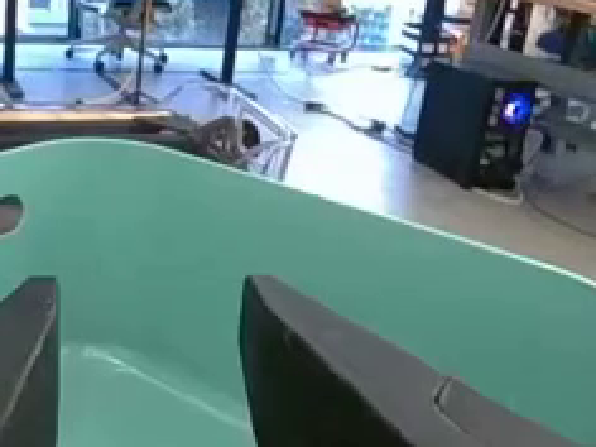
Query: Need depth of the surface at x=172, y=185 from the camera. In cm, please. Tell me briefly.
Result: The distance from the camera to the surface at x=172, y=185 is 41.8 cm.
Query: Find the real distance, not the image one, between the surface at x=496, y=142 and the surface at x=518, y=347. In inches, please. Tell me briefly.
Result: Measured in 3D, the distance from the surface at x=496, y=142 to the surface at x=518, y=347 is 128.5 in.
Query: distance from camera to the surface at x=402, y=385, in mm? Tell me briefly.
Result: The depth of the surface at x=402, y=385 is 79 mm.
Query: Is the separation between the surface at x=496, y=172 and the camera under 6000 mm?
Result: Yes
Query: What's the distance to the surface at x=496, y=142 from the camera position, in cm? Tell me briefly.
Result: The range from the camera to the surface at x=496, y=142 is 352.6 cm.
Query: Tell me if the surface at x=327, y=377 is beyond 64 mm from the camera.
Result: Yes
